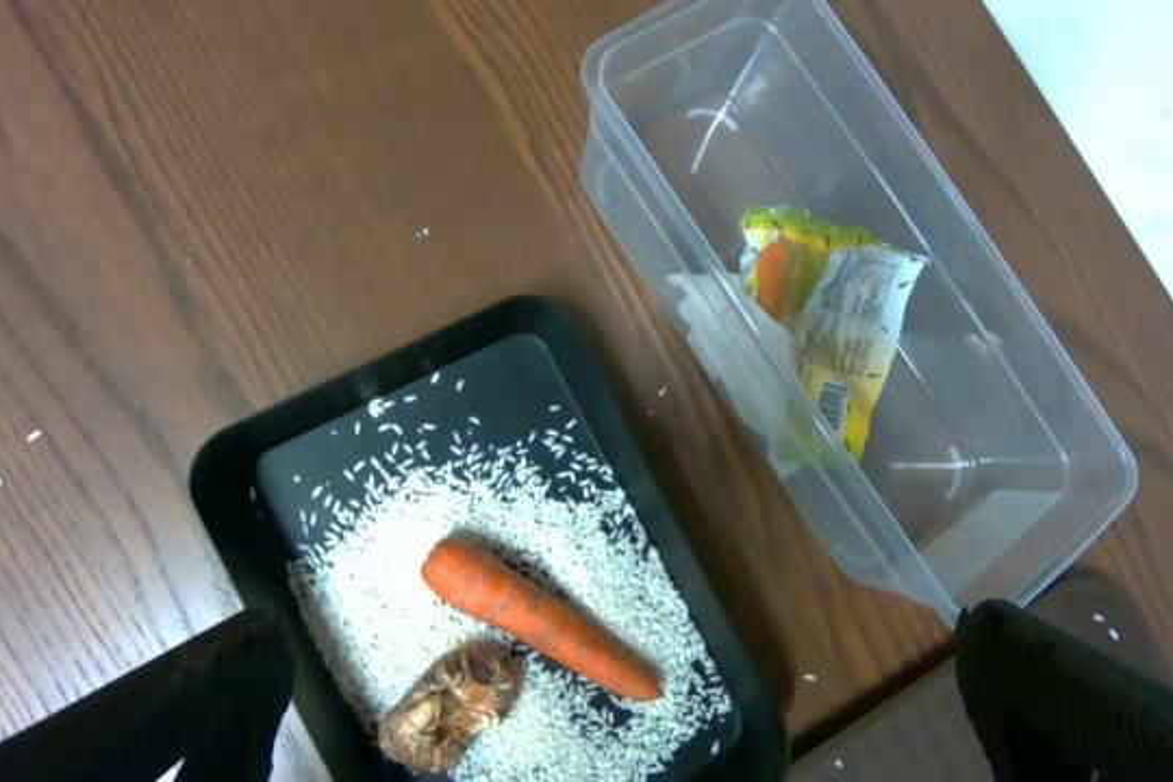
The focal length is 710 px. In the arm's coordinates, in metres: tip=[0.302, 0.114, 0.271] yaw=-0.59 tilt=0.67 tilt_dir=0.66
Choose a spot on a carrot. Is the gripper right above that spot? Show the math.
Carrot: pixel (470, 576)
Where the gripper would land: (489, 546)
Error right in the image ≈ -0.011 m
Error up in the image ≈ -0.013 m
Image right, in the arm's axes = (cos(yaw), sin(yaw)) = (cos(-0.59), sin(-0.59)) = (0.831, -0.556)
Image up, in the arm's axes = (-sin(yaw), cos(yaw)) = (0.556, 0.831)
Move = error right × image right + error up × image up = -0.011 × (0.831, -0.556) + (-0.013) × (0.556, 0.831) = (-0.016, -0.005) m
New position = tip + move = (0.302, 0.114) + (-0.016, -0.005) = (0.286, 0.109) m
Length of the move = √((-0.016)² + (-0.005)²) = 0.017 m
Lined up (within 0.02 m)? 0.017 < 0.02, so yes
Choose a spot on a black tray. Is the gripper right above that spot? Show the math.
Black tray: pixel (257, 533)
Where the gripper would land: (489, 546)
Error right in the image ≈ -0.111 m
Error up in the image ≈ 0.006 m
Image right, in the arm's axes = (cos(yaw), sin(yaw)) = (cos(-0.59), sin(-0.59)) = (0.831, -0.556)
Image up, in the arm's axes = (-sin(yaw), cos(yaw)) = (0.556, 0.831)
Move = error right × image right + error up × image up = -0.111 × (0.831, -0.556) + 0.006 × (0.556, 0.831) = (-0.089, 0.067) m
New position = tip + move = (0.302, 0.114) + (-0.089, 0.067) = (0.213, 0.181) m
Length of the move = √((-0.089)² + 0.067²) = 0.111 m
Lined up (within 0.02 m)? 0.111 ≥ 0.02, so no
